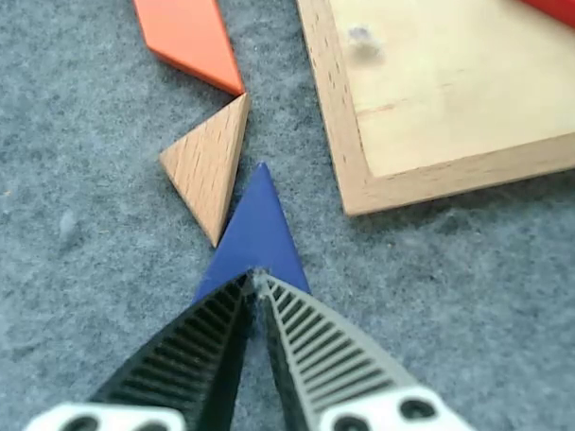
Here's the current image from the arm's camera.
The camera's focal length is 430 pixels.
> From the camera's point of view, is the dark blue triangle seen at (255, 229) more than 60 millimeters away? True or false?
true
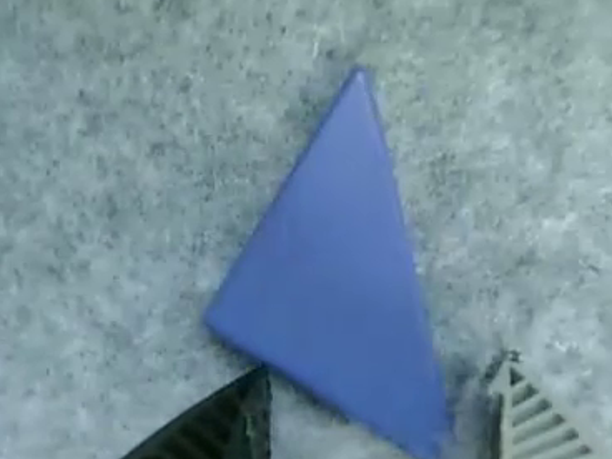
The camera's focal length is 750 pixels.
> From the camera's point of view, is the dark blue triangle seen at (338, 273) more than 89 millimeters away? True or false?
true
